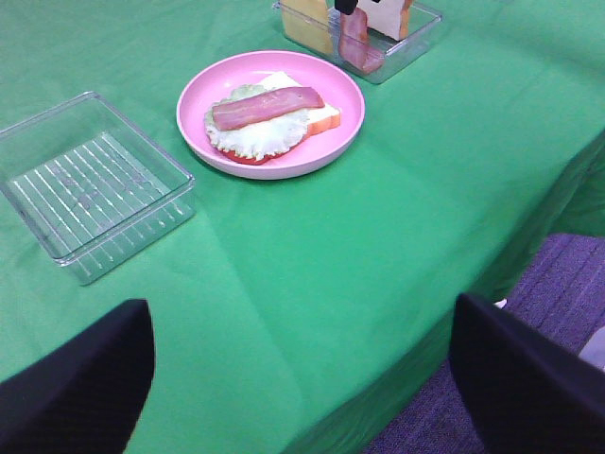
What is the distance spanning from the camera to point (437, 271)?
0.42 m

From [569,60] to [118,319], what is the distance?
2.309 ft

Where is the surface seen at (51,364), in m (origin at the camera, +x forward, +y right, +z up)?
(0.085, -0.045, -0.029)

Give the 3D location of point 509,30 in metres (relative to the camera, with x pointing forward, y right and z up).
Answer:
(0.683, 0.304, 0.255)

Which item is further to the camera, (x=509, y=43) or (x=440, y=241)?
(x=509, y=43)

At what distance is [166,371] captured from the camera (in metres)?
0.36

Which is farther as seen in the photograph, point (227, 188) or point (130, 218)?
point (227, 188)

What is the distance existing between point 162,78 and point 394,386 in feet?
1.52

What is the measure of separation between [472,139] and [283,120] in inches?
8.51

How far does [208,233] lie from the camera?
0.45 meters

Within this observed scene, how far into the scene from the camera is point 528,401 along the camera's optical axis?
86 mm

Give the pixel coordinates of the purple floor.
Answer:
(529, 274)

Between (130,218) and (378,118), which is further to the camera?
(378,118)

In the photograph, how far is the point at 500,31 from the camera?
26.91 inches

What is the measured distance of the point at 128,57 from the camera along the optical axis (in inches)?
25.41

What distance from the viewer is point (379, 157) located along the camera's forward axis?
0.51 meters

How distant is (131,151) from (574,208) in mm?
702

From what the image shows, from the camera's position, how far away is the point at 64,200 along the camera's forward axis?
0.47 meters
